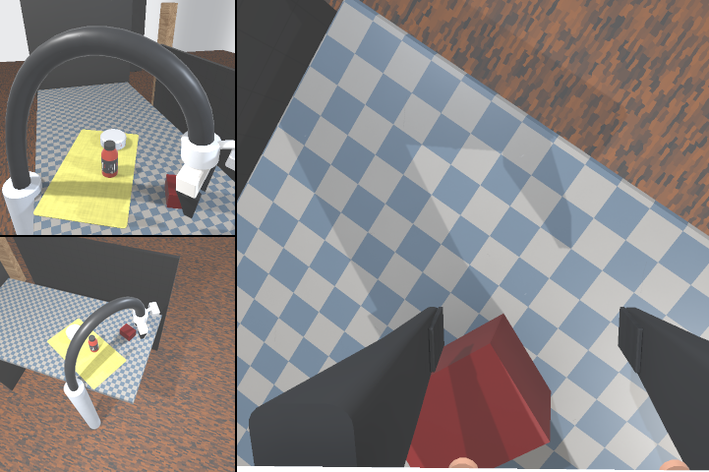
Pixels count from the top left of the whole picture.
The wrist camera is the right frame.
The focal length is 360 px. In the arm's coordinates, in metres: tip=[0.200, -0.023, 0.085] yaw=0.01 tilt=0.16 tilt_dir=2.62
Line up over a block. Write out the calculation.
Block: pixel (482, 402)
Going straight down, the gripper lands at: (536, 293)
Error right in the picture ≈ -0.022 m
Error up in the picture ≈ -0.040 m
Picture right, in the arm's axes = (cos(yaw), sin(yaw)) = (cos(0.01), sin(0.01)) = (1.000, 0.010)
Picture up, in the arm's axes = (-sin(yaw), cos(yaw)) = (-0.010, 1.000)
Move = error right × picture right + error up × picture up = -0.022 × (1.000, 0.010) + (-0.040) × (-0.010, 1.000) = (-0.022, -0.040) m
Goal = tip + move = (0.200, -0.023) + (-0.022, -0.040) = (0.178, -0.063) m
Length of the move = √((-0.022)² + (-0.040)²) = 0.046 m
Lined up before the move (within 0.02 m)? 0.046 ≥ 0.02, so no
